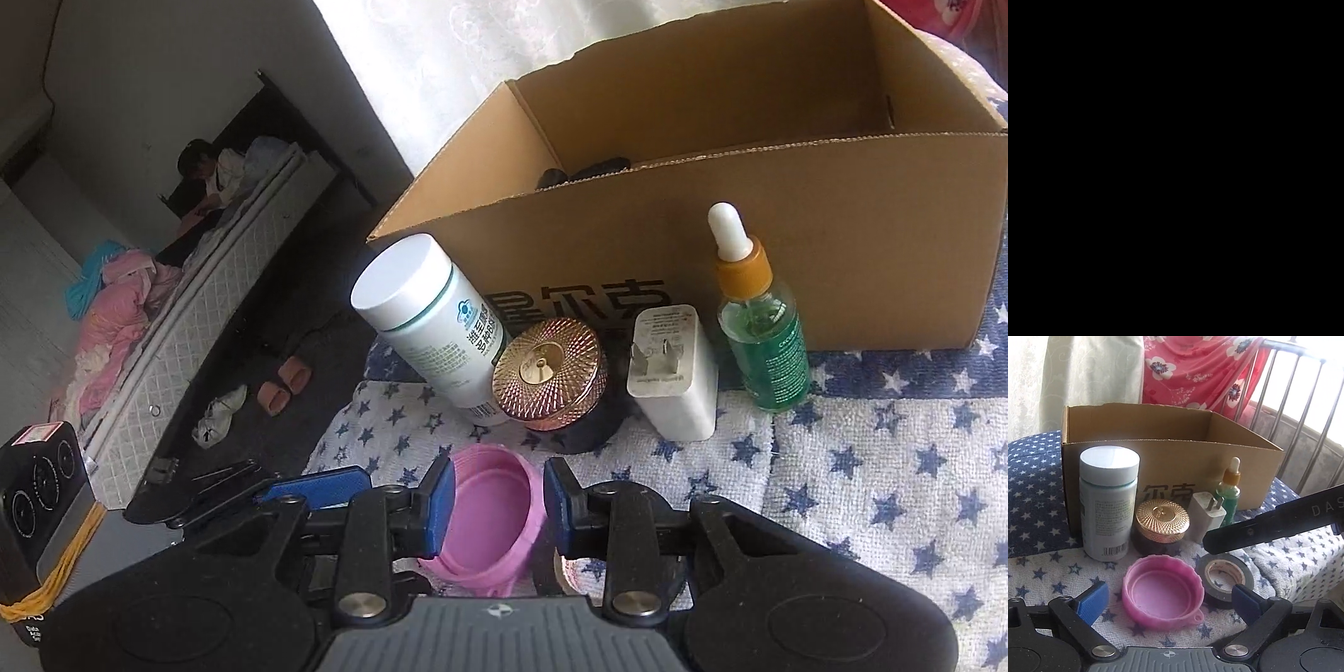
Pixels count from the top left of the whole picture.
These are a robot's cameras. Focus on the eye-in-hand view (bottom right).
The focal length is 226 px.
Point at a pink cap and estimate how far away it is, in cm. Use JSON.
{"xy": [1162, 590], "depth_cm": 19.9}
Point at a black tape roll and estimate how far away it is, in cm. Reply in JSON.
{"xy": [1225, 575], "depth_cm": 23.6}
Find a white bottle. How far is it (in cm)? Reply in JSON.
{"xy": [1108, 504], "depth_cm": 17.6}
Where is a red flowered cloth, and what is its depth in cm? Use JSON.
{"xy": [1194, 369], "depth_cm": 115.7}
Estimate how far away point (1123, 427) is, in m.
0.377
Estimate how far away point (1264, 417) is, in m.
1.104
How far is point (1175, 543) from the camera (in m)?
0.230
